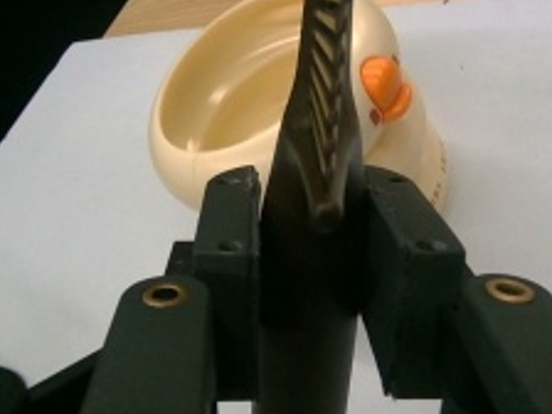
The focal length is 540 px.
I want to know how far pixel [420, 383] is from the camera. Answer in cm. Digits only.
8.2
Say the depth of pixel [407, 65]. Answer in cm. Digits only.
30.2
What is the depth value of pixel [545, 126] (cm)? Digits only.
23.9
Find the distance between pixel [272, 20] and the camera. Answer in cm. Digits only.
23.2
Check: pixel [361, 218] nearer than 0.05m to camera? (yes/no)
no
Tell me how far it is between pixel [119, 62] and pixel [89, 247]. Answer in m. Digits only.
0.198
